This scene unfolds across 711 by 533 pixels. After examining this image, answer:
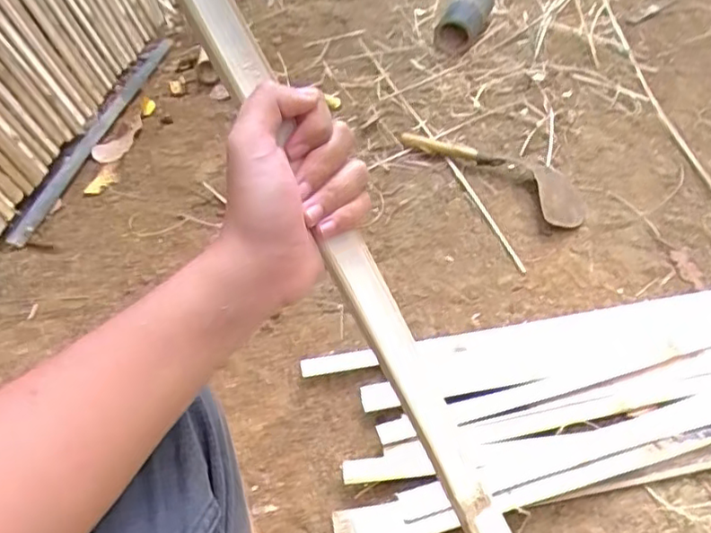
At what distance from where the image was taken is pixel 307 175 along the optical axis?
14.33 inches

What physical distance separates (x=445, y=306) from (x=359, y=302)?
22.00 inches

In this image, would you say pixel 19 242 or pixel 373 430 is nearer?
pixel 373 430

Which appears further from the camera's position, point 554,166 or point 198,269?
point 554,166

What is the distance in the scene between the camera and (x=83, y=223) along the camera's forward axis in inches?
44.84

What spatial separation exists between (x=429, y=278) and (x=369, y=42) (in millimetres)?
784

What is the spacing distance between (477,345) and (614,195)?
42.6 cm

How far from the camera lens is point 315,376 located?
33.95 inches

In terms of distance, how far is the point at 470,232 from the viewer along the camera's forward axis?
3.489 ft

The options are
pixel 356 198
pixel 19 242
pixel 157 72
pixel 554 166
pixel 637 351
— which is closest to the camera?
pixel 356 198

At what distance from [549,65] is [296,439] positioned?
1.030 meters

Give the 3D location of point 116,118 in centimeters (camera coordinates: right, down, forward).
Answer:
(-50.1, -30.9, 133.1)

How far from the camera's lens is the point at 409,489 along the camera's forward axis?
2.363ft

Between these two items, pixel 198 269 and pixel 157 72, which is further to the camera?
pixel 157 72

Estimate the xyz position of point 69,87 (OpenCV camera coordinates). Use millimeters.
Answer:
(-693, -434, 1541)

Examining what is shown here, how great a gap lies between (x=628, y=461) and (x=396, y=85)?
3.260 ft

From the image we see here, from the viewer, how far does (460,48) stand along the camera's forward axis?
1470 millimetres

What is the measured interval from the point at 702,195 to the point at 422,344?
0.591m

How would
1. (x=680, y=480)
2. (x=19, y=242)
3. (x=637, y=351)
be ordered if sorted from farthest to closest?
(x=19, y=242) > (x=637, y=351) > (x=680, y=480)

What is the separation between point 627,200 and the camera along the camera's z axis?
1.082 metres

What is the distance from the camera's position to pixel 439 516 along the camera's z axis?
0.683 m

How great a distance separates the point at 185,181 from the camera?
3.952ft

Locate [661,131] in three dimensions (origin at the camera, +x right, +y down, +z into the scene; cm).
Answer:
(60.4, -26.7, 125.6)
